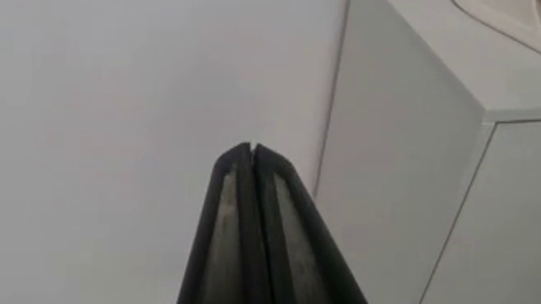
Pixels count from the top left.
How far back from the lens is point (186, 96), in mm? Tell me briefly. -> The camera is separated from point (186, 96) by 683 mm.
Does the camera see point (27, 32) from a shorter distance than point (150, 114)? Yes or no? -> Yes
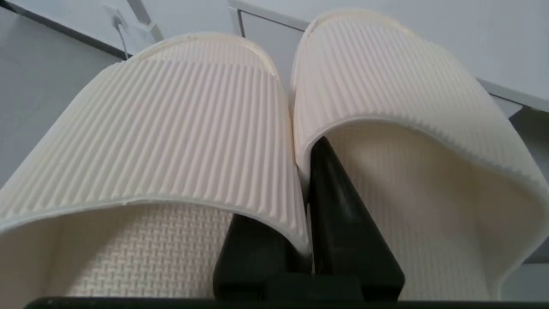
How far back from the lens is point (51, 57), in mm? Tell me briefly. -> The camera is separated from point (51, 57) by 1457 mm.
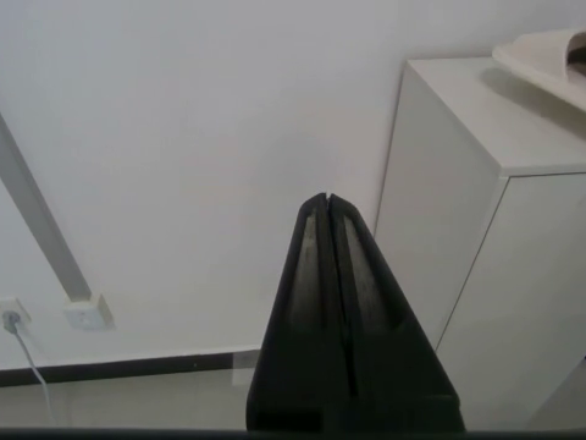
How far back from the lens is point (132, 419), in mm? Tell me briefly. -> The camera is separated from point (132, 419) by 1002 mm.
